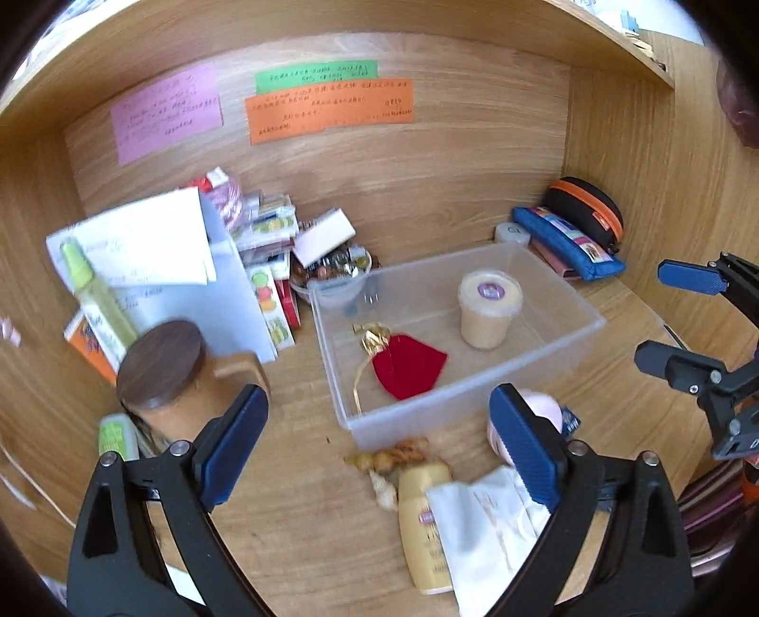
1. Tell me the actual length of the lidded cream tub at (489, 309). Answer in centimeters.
Estimated 8.6 cm.
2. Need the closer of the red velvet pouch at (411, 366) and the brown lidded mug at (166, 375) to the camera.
The brown lidded mug, it seems.
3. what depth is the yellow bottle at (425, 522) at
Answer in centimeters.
The depth is 16.0 cm.
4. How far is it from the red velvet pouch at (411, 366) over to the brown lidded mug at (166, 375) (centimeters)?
Close to 21.6 cm.
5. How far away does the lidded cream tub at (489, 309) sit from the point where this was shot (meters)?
That's 0.264 m.
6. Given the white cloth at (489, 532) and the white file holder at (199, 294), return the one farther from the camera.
The white file holder is the farther one.
